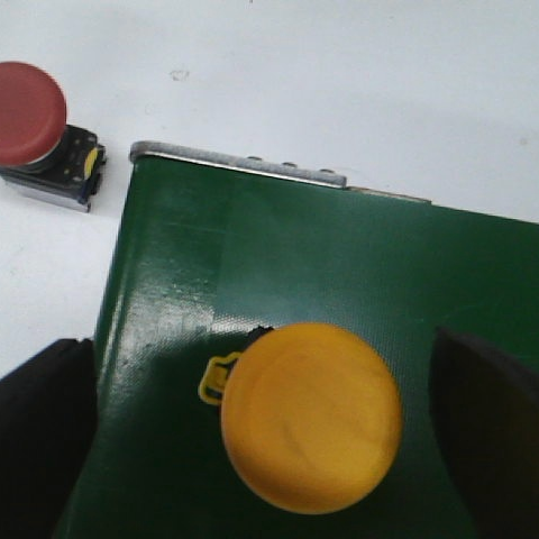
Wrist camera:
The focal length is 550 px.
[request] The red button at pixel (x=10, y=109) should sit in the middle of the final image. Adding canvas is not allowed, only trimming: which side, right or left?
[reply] Right.
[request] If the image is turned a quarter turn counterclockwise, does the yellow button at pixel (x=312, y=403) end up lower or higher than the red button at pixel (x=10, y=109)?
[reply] Higher.
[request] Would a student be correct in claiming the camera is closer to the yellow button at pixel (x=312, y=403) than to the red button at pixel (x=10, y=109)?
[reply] Yes.
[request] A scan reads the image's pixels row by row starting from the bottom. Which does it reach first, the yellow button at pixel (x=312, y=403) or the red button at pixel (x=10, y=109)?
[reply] The yellow button.
